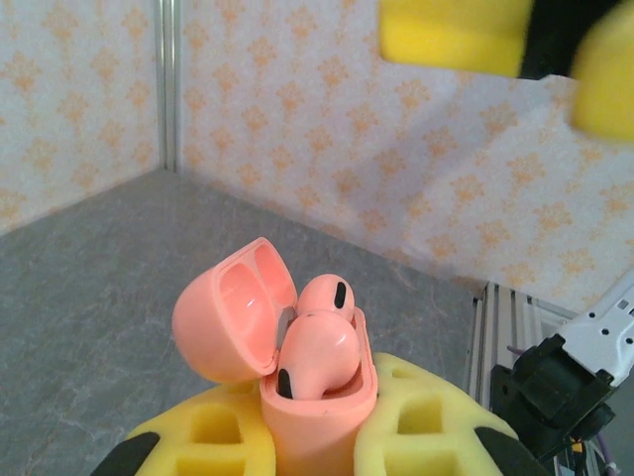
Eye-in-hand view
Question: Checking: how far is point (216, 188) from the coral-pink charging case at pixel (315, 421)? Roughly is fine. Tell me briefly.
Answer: I get 87 cm.

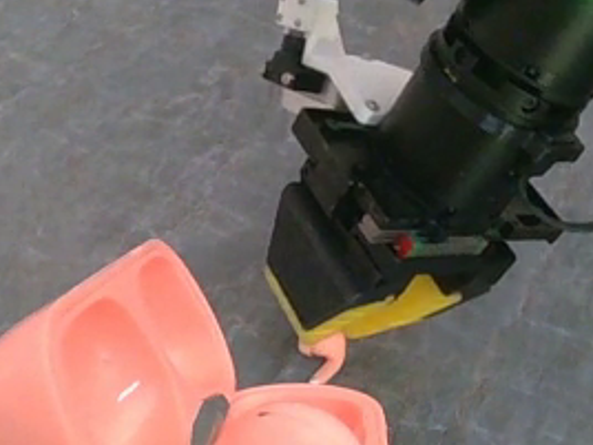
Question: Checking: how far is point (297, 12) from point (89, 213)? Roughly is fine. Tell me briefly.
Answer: I get 17 cm.

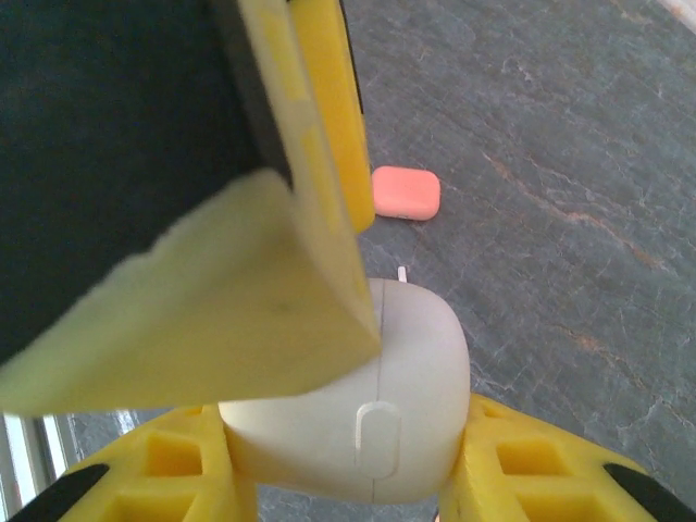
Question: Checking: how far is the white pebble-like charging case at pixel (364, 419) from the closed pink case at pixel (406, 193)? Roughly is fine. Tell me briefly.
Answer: I get 30 cm.

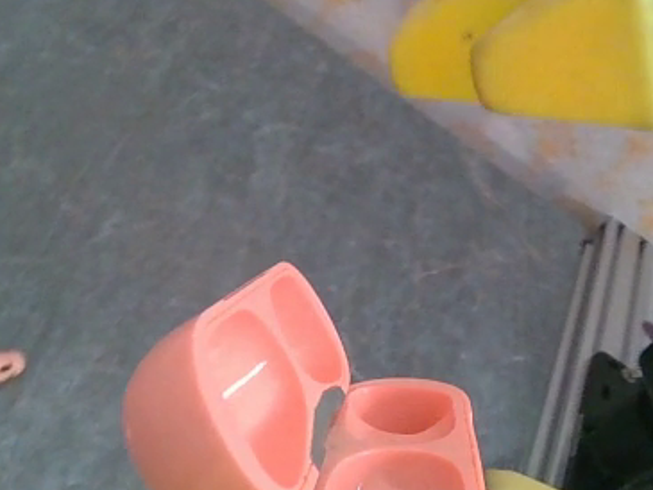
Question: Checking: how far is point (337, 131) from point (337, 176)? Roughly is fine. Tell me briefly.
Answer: I get 6 cm.

